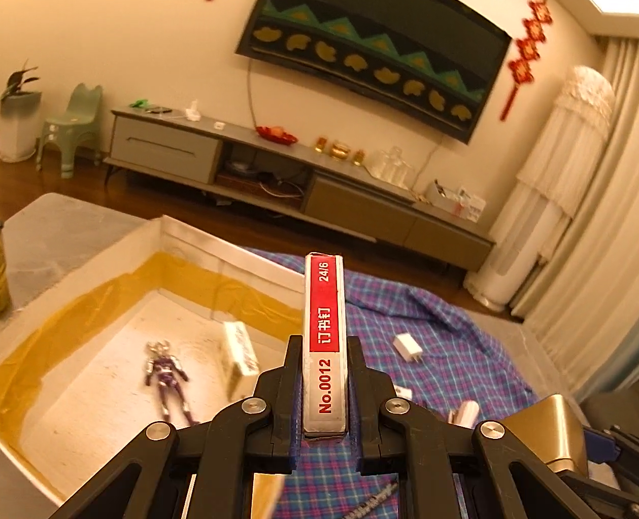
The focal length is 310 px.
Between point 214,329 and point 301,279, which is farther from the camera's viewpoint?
point 214,329

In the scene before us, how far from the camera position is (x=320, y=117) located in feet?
5.36

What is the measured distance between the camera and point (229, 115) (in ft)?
5.18

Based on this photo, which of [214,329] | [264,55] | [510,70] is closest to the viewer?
[214,329]

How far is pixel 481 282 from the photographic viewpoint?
72.47 inches

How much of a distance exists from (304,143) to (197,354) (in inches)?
61.83

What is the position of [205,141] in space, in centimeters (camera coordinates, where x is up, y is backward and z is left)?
(55.9, -133.9, 53.8)

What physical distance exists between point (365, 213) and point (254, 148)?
717 mm

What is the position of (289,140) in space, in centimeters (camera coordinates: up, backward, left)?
(62.5, -156.6, 16.0)

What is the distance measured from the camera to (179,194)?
164.5 cm

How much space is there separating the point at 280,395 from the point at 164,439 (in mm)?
35

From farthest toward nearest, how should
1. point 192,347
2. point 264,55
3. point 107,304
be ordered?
point 264,55
point 192,347
point 107,304

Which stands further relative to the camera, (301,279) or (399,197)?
(399,197)

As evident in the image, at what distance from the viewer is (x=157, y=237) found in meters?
0.34

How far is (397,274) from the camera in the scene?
174.6 centimetres

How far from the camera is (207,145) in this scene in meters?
1.35

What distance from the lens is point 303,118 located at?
1.63m

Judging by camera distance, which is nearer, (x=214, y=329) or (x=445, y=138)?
(x=214, y=329)

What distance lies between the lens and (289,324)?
368mm

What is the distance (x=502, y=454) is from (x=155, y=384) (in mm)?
325

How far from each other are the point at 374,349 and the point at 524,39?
87.38 inches

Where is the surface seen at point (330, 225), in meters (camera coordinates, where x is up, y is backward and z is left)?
(0.175, -1.587, -0.056)

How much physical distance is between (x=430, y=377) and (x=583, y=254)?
1774 mm
